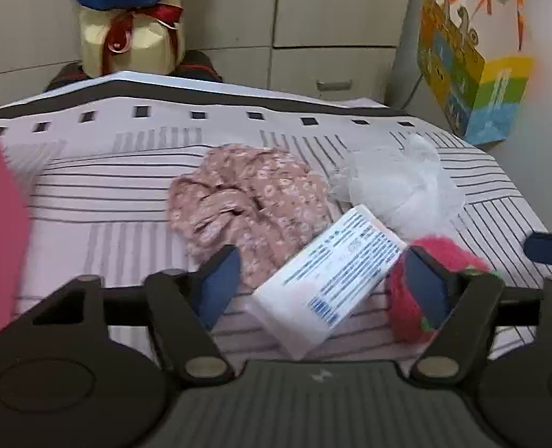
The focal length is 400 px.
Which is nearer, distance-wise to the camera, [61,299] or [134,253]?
[61,299]

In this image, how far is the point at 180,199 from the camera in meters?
0.24

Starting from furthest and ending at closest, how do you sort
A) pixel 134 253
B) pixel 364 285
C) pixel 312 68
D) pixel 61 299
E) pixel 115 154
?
pixel 312 68 → pixel 115 154 → pixel 134 253 → pixel 364 285 → pixel 61 299

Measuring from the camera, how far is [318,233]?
221mm

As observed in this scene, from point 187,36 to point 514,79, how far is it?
667mm

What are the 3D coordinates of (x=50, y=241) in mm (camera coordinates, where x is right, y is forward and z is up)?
(-146, 227, -16)

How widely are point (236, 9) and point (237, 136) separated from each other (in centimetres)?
59.1

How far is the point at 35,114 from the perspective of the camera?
34.2cm

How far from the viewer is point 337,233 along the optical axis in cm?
21.5

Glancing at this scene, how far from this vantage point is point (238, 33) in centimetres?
81.1

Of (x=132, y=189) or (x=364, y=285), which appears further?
(x=132, y=189)

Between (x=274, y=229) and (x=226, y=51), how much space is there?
740 mm

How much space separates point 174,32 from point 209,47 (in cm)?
24.1

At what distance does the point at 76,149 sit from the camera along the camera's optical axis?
0.30m

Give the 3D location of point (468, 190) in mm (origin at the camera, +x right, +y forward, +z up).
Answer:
(165, 311, 25)

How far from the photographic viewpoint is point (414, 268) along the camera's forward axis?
5.25 inches

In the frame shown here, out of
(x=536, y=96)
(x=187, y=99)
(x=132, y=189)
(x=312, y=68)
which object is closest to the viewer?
(x=132, y=189)

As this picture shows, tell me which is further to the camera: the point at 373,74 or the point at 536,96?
the point at 373,74

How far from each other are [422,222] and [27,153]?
320mm

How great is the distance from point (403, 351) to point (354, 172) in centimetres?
11.2

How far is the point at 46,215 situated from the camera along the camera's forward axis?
0.790 feet

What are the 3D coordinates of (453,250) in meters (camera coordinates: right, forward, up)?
(0.097, 0.204, -0.017)

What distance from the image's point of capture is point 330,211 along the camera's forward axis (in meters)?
0.23
